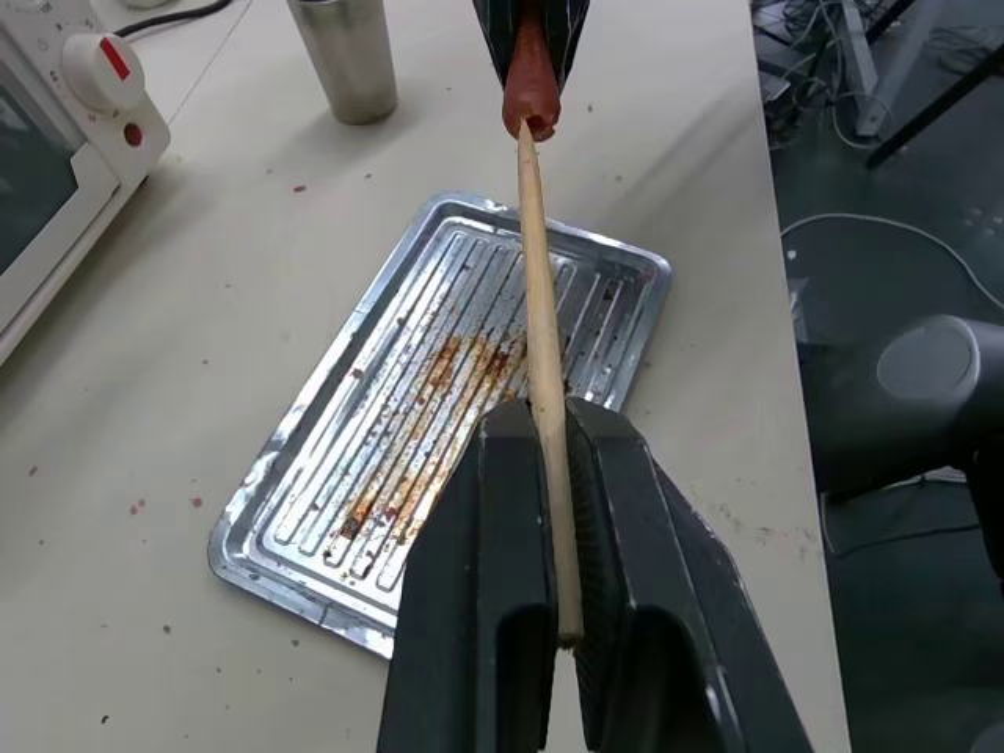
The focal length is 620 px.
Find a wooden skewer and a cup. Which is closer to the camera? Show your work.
Wooden skewer: pixel (538, 338), depth ~ 10.1 cm
Cup: pixel (347, 57), depth ~ 36.5 cm
Depths: 10.1 < 36.5
Answer: wooden skewer
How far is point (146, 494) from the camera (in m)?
0.29
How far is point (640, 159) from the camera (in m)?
0.37
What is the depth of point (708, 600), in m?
0.06
